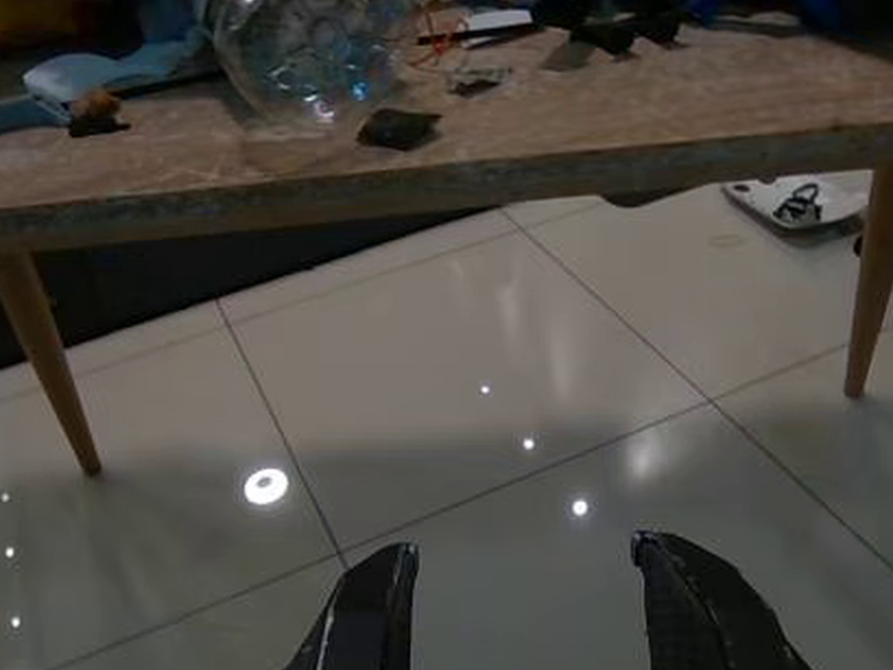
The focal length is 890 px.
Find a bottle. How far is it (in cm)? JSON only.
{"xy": [302, 12], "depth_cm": 33.3}
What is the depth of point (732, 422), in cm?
120.7
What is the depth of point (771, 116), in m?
0.311
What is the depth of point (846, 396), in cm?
121.3
